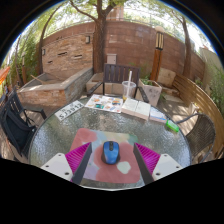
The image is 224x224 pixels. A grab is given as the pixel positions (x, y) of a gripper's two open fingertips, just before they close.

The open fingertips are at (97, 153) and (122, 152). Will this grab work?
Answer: Yes

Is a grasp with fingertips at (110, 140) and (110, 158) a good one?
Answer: No

